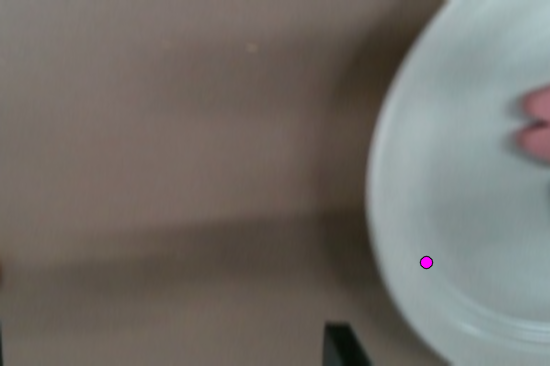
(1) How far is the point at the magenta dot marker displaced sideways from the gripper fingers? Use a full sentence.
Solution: The left-right offset of the point at the magenta dot marker with respect to the end effector is 0.103 m right.
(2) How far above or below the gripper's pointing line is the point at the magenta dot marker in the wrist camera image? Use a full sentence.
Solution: To line the gripper up with the point at the magenta dot marker in its own frame, it must move 0.001 m up.
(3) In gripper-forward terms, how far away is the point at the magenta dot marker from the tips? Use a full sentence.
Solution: For the fingertips to be even with the point at the magenta dot marker, the arm must advance 0.060 m.
